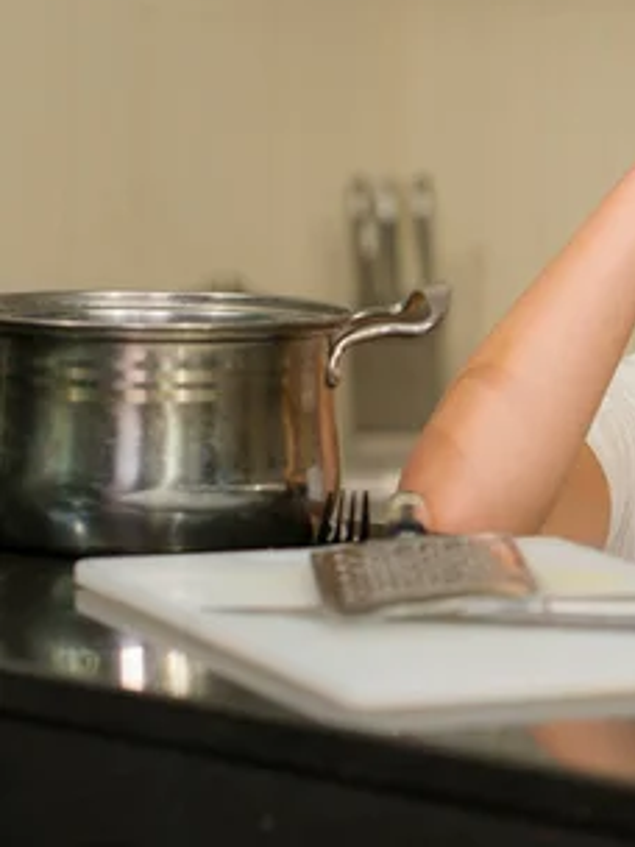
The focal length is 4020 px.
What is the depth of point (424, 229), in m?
3.885
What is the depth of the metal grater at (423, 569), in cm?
152.8
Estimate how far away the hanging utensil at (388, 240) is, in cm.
385.8
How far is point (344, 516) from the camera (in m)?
1.780
